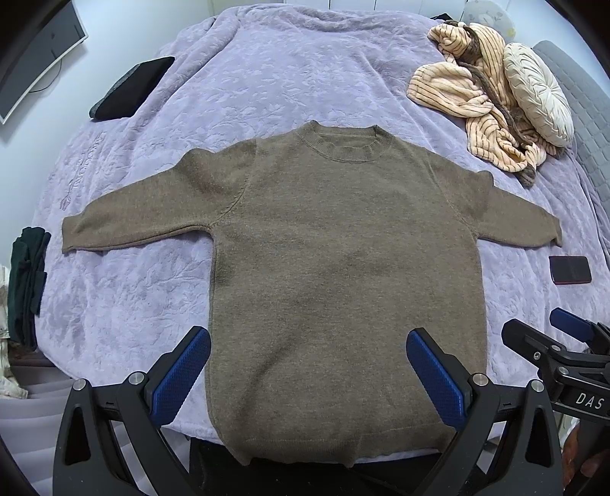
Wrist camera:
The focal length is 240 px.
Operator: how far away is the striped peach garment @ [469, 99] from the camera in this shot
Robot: Looks like 0.397 m.
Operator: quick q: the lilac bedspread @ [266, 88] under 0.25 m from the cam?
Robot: no
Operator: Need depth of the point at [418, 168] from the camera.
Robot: Close to 0.367 m.
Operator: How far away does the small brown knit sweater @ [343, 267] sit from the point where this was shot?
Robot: Looks like 0.298 m.
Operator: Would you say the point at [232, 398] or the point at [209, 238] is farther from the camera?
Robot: the point at [209, 238]
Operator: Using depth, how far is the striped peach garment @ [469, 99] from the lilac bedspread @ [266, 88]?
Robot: It comes to 0.518 m.
